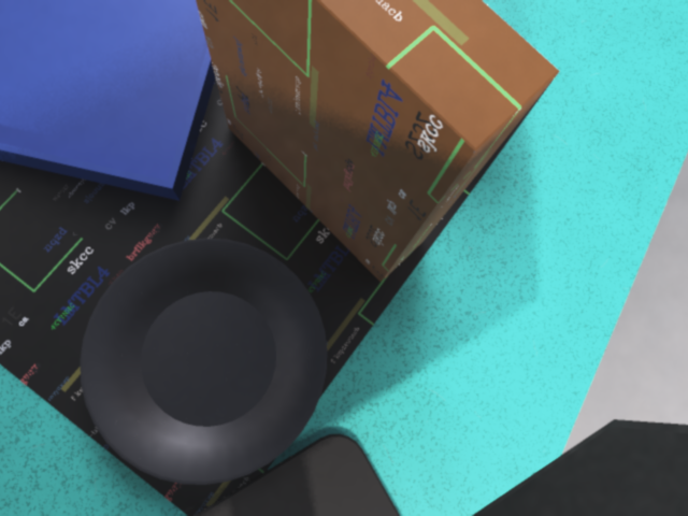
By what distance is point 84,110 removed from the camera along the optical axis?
1.804 ft

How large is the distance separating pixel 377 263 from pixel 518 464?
0.690ft

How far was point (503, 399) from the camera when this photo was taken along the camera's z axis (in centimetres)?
52.3

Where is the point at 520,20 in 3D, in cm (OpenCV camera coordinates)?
(18.0, -24.2, 61.1)

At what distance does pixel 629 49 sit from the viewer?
612 mm

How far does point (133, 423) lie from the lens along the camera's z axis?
48.2cm

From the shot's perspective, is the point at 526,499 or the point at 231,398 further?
the point at 231,398

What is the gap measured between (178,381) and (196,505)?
0.101 metres

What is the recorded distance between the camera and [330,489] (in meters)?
0.486

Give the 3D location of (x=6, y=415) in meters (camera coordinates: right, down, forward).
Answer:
(-0.276, 0.129, 0.490)

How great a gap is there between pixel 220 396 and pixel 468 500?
0.225m

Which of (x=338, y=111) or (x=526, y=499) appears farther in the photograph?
(x=526, y=499)

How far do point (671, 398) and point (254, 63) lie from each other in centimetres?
144.1

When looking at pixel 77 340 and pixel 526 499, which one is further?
pixel 77 340

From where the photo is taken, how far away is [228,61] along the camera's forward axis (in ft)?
1.367

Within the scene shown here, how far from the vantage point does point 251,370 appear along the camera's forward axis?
1.665ft

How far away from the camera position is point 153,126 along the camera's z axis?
551 mm
